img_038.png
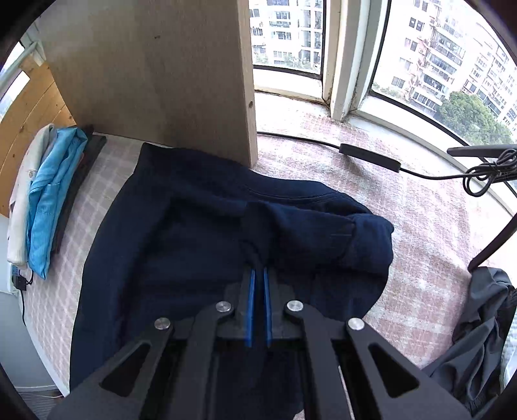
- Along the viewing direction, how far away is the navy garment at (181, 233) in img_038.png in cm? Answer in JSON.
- {"result_cm": 18.9}
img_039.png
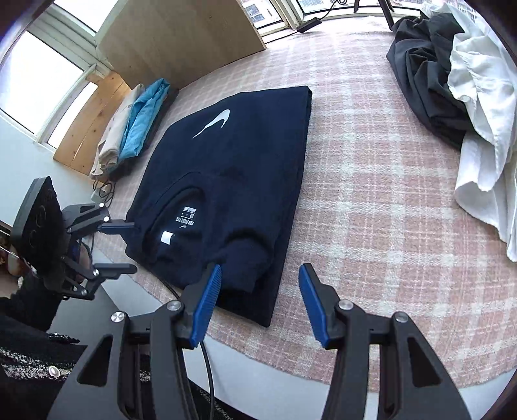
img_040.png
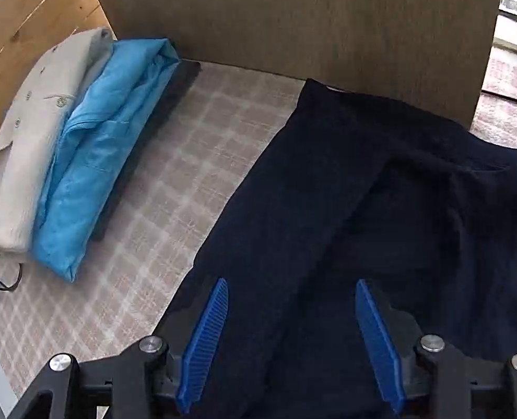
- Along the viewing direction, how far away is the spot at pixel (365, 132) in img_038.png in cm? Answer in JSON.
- {"result_cm": 21.6}
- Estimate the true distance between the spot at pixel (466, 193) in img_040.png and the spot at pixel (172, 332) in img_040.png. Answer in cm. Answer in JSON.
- {"result_cm": 20.4}
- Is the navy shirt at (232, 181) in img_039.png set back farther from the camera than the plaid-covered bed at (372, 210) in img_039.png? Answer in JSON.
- {"result": true}
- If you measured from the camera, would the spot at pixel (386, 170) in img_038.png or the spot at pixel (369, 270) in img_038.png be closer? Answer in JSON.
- {"result": "spot at pixel (369, 270) in img_038.png"}
